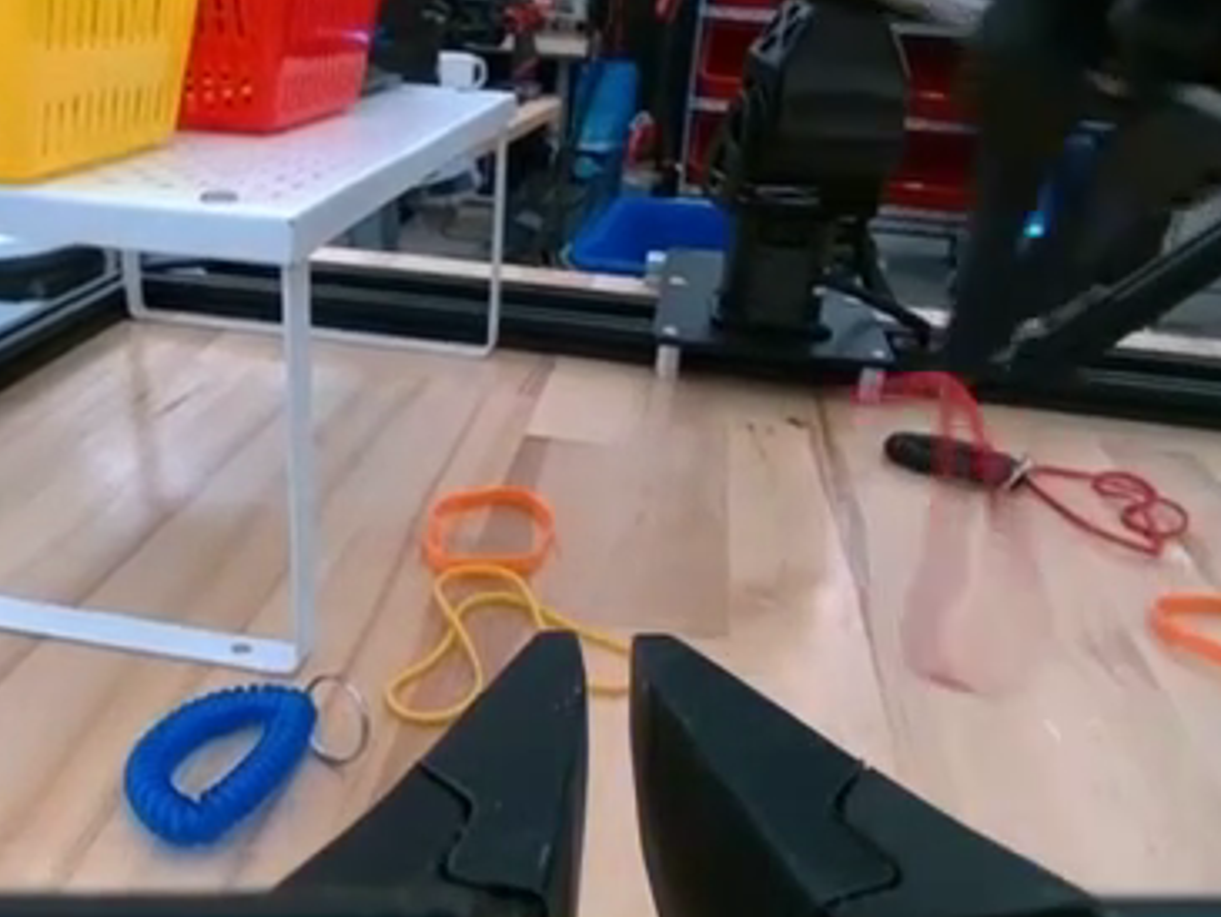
**Someone directly in front of the camera, looking back at it, wants to face the blue coil. Should they turn right or left?
[1] left
[2] right**
[2]

**Which way, right or left, is the wrong direction to pan the camera to centre the blue coil?
[1] right
[2] left**
[1]

